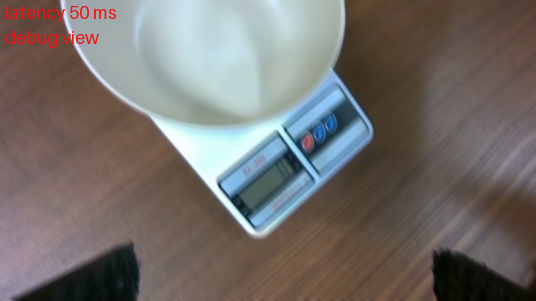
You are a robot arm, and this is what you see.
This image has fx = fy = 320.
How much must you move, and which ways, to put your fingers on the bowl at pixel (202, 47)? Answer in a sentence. The displacement from the fingertips to the bowl at pixel (202, 47) in the end-effector frame is 0.072 metres to the left, 0.036 metres up and 0.192 metres forward.
